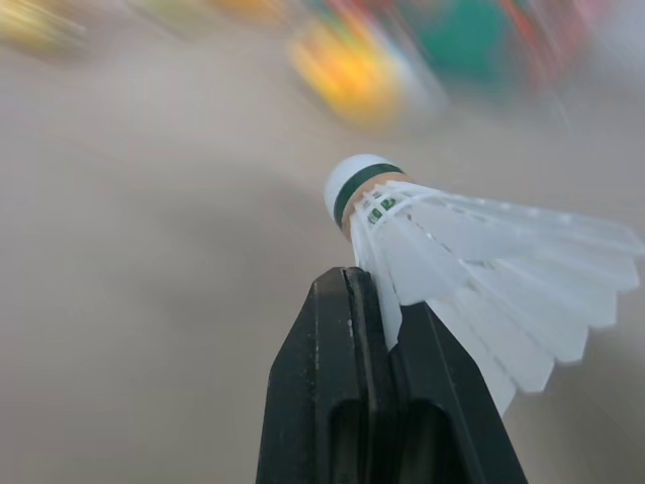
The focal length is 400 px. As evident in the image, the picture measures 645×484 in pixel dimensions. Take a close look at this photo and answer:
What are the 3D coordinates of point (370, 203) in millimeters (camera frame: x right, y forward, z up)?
(13, 104, 10)

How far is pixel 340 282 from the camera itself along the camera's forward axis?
0.249 ft

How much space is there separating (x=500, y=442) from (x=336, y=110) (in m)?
0.21

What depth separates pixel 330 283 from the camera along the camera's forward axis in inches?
3.01

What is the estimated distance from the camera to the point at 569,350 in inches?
4.23

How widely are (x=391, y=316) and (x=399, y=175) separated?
0.06 metres

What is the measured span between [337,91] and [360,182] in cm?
16.2

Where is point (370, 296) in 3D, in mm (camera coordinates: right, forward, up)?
(9, 73, -10)

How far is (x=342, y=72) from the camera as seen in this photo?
0.27m

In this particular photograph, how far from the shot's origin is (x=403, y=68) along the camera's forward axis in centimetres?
27.8

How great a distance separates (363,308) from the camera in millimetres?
70

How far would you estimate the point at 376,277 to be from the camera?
0.266 ft

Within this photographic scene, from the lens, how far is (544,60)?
306mm

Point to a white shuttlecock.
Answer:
[454, 244]

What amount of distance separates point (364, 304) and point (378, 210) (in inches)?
1.41
